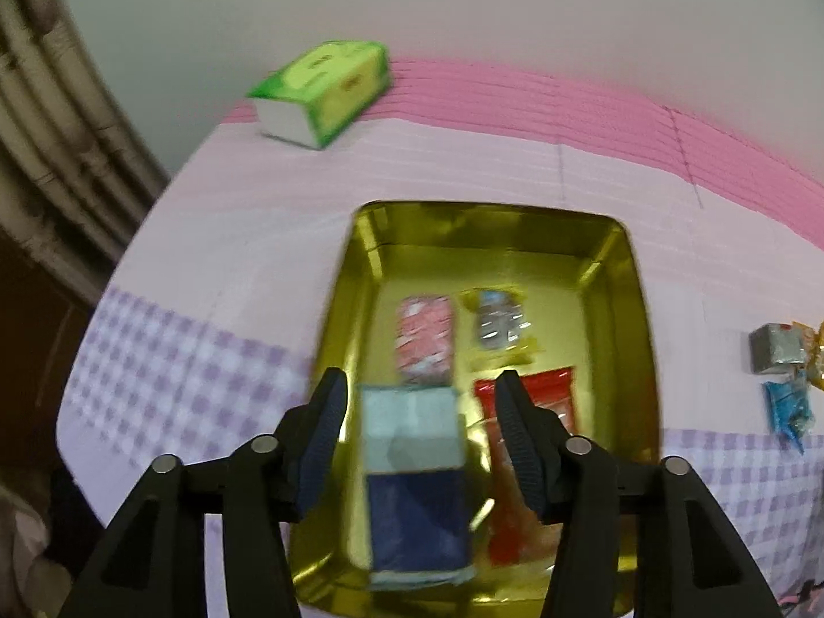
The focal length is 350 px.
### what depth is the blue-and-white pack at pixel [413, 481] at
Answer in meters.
Roughly 0.164 meters

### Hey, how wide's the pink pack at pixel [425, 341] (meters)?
Roughly 0.033 meters

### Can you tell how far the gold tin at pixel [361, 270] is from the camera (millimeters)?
Roughly 225 millimeters

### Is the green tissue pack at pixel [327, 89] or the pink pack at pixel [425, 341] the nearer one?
The pink pack

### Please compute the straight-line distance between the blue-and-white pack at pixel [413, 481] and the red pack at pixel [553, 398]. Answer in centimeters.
Roughly 9.1 centimeters

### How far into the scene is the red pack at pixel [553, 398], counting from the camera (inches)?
Roughly 7.3 inches

